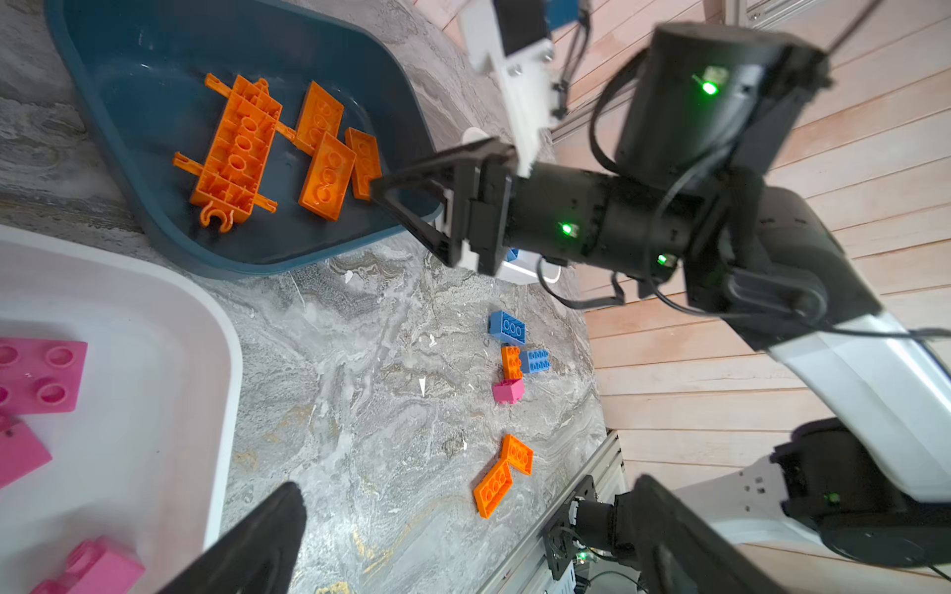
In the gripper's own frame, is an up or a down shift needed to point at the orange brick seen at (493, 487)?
down
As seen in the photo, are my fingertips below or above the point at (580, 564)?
above
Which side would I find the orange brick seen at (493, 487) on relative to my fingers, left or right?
right
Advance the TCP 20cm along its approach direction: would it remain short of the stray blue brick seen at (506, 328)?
yes
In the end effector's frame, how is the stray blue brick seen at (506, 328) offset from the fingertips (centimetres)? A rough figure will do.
right by 6; down by 15; forward by 35
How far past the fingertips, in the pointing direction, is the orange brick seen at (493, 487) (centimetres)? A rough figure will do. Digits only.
21
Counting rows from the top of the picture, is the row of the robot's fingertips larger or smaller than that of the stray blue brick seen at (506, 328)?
larger
